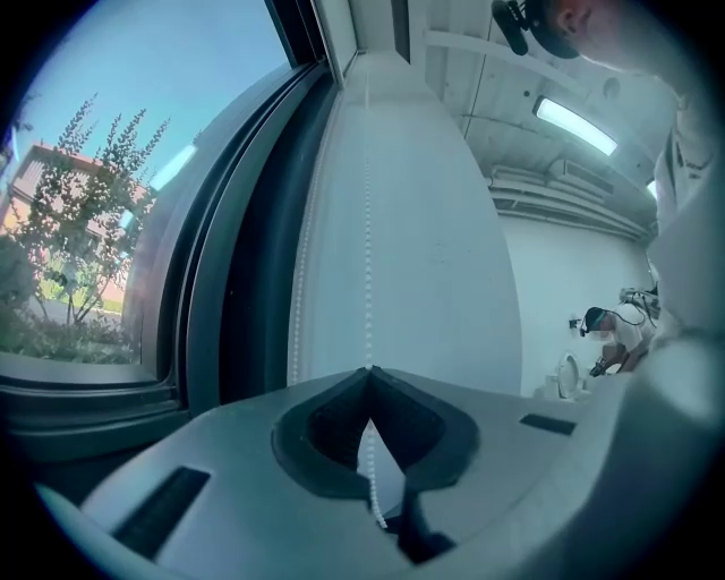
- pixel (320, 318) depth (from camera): 15.9 cm
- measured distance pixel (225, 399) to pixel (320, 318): 11.9 cm
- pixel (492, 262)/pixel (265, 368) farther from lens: pixel (492, 262)
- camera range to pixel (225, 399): 11.3 cm
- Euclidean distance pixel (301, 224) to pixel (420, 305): 15.7 cm
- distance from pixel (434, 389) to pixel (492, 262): 13.8 cm
